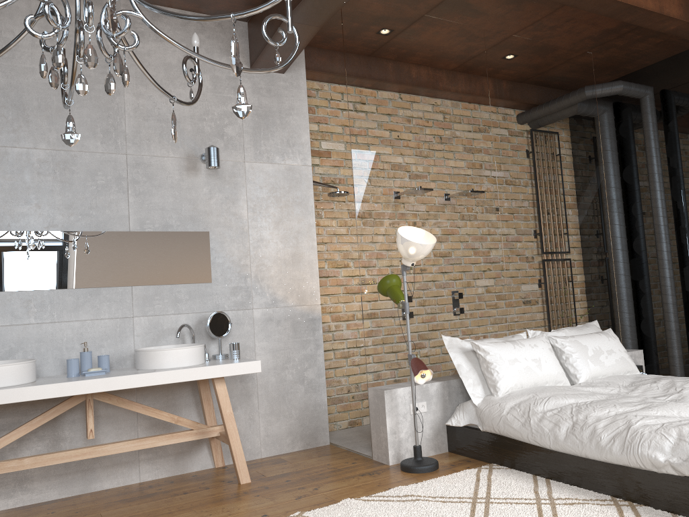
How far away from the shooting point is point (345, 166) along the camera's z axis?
218 inches

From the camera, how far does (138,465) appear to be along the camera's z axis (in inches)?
157

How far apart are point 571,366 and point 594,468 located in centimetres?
134

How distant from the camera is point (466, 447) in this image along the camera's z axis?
4060mm

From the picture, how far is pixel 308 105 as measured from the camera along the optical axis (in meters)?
5.41

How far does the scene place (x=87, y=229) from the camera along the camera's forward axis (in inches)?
157

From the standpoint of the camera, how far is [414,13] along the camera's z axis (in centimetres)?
475

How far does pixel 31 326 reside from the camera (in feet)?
12.3

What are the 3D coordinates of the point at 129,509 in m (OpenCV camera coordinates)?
(-1.24, 1.44, 3.43)

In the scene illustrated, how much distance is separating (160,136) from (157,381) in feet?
5.81

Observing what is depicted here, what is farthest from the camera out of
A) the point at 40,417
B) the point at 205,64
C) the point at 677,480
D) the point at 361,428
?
the point at 361,428

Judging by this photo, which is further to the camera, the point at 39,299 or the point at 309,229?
the point at 309,229

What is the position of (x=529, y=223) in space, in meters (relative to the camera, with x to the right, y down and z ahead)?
(1.60, -0.31, 5.16)

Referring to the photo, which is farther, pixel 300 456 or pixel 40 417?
pixel 300 456

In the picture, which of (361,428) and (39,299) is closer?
(39,299)

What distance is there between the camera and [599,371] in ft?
14.6

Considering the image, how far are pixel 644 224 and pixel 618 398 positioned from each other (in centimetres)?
333

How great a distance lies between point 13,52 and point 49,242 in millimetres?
1252

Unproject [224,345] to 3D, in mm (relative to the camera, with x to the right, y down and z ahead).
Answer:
(-878, 632, 4364)

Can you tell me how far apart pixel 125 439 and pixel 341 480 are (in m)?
1.47

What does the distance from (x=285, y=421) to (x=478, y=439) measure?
4.78ft

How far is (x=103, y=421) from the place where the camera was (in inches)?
154

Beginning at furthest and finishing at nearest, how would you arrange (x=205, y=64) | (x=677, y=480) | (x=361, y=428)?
(x=361, y=428)
(x=205, y=64)
(x=677, y=480)
